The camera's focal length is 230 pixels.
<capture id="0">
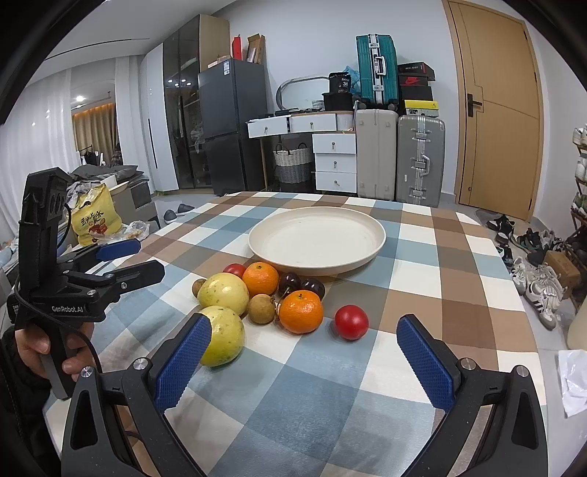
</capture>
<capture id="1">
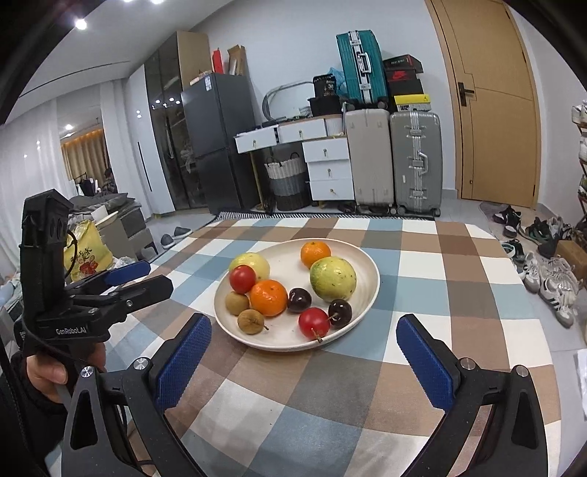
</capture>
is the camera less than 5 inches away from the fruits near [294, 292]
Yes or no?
no
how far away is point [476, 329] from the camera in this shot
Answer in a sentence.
Seen from the camera, point [476, 329] lies at a depth of 7.6 inches.
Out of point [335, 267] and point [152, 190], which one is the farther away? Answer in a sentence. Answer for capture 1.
Measured from the camera, the farther of point [335, 267] and point [152, 190] is point [152, 190].
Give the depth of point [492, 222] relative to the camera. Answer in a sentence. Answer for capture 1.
Along the camera's viewing axis, point [492, 222] is 54.2 inches out.
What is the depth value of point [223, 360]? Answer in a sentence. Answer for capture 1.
Seen from the camera, point [223, 360] lies at a depth of 9.0 inches.
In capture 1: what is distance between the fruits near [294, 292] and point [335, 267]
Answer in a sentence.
The fruits near [294, 292] and point [335, 267] sit about 2.3 inches from each other.
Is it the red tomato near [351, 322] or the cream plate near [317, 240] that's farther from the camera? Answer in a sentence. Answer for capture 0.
Checking the red tomato near [351, 322] against the cream plate near [317, 240], the farther from the camera turns out to be the cream plate.
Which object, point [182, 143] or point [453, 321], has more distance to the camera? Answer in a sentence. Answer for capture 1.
Between point [182, 143] and point [453, 321], the object deeper in the scene is point [182, 143].
